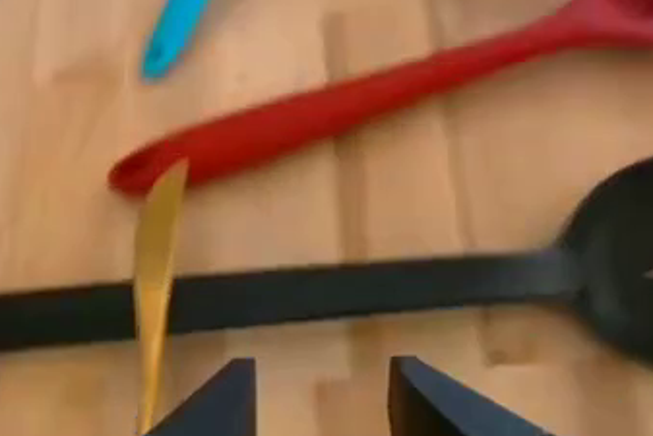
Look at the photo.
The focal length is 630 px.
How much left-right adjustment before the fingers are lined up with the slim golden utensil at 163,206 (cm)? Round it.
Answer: Close to 5 cm left.
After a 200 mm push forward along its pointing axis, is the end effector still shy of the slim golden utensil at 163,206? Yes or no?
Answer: no
